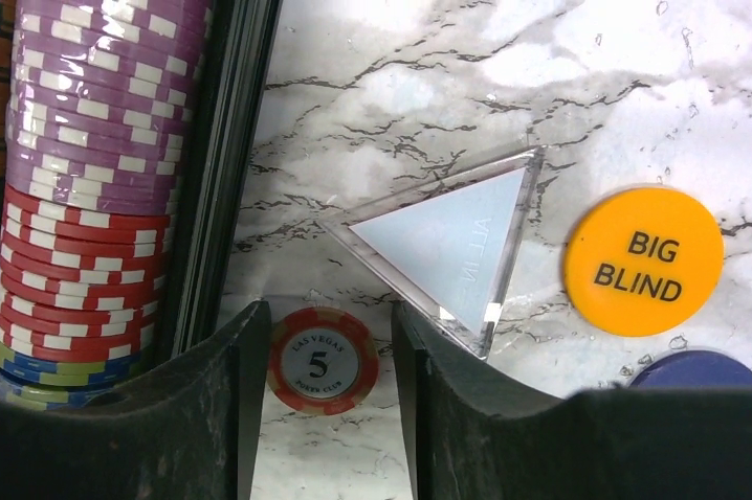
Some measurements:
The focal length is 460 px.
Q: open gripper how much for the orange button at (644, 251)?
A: About 1.9in.
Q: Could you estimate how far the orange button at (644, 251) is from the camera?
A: Looks like 5.6in.
